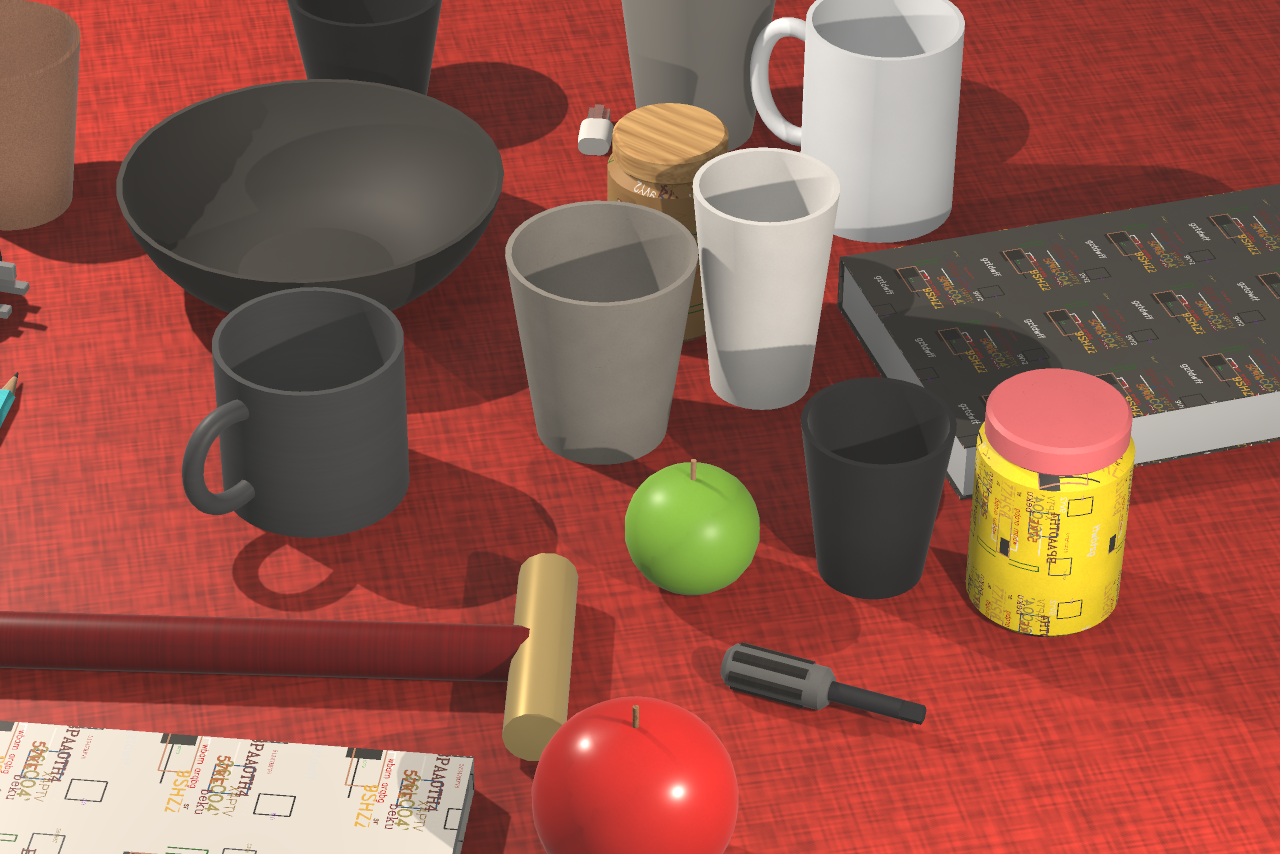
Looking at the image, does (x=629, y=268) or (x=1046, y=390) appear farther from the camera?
(x=629, y=268)

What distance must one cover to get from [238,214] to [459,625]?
37.9cm

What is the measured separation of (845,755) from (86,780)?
32.1 centimetres

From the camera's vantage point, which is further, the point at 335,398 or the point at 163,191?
the point at 163,191

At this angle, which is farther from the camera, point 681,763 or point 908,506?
point 908,506

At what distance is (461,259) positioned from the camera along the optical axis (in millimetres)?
1685

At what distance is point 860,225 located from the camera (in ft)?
5.80

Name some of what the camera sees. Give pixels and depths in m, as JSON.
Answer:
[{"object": "hammer", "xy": [337, 648], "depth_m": 1.468}, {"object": "cup", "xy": [763, 270], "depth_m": 1.594}]

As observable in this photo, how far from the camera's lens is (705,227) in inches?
62.88

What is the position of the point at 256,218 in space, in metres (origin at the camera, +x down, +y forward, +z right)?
(-0.110, 1.774, -0.201)

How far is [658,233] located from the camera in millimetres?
1611

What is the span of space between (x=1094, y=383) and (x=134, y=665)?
0.44 metres

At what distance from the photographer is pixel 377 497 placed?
61.76 inches

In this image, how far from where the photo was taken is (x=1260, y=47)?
194.4 centimetres

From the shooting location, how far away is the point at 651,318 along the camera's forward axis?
1558 mm

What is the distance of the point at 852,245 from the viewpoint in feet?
5.81

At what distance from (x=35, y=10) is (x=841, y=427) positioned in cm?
52.3

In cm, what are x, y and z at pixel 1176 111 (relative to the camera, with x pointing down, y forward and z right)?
(-17.6, 188.5, 29.9)
